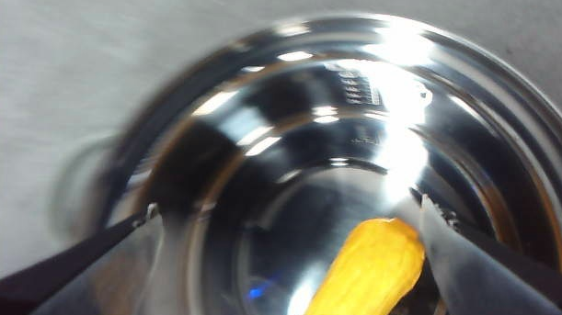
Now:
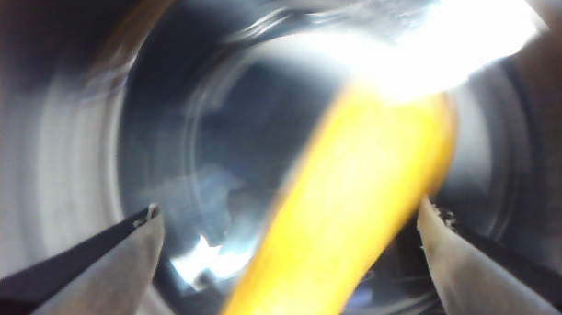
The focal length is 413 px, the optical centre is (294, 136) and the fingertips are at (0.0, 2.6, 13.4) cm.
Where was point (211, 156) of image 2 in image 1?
[258, 268]
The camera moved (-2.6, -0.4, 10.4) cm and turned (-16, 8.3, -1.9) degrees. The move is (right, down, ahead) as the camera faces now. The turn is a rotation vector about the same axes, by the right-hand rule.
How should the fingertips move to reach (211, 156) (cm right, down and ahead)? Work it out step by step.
Same point in image 1: (258, 268)
Lens distortion: small, but there's too little parallax to triangulate reliably
Depth: about 18.0 cm
Right of the camera = (x - centre x) * depth / focal length = (211 - 294) * 18.0 / 413 = -3.6 cm
Down from the camera = (y - centre y) * depth / focal length = (156 - 136) * 18.0 / 413 = 0.9 cm
From the fingertips = (right, down, depth) - fingertips = (-3.6, 0.9, 18.0) - (0.0, 2.6, 13.4) = (-3.6, -1.7, 4.6) cm
Is that point where the fingertips would close? no
